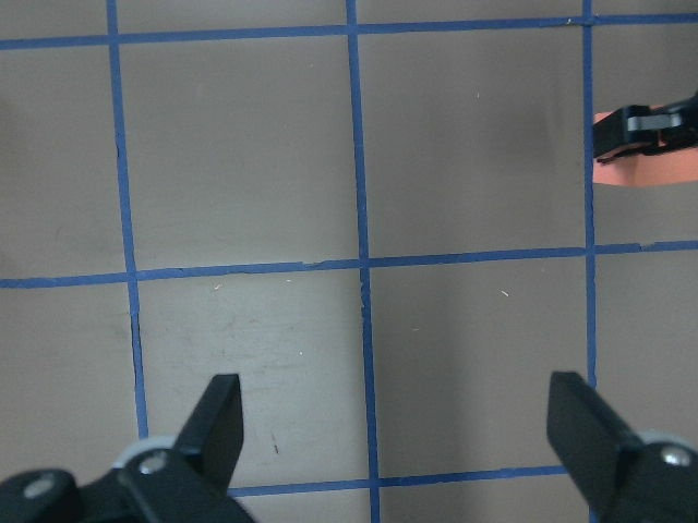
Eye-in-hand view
**What distance separates the point at (564, 195) from the camera in inches? Format: JSON**
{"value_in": 21.1}

**distance the point at (527, 352) and the point at (319, 446)
Report lengths in inches. Format: JSON**
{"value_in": 9.6}

**Guess how far the point at (259, 422) is from the lens. Report lengths in inches. Format: JSON**
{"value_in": 21.2}

**distance from the point at (495, 362) to the point at (564, 195) in inches? Format: JSON**
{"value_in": 7.5}

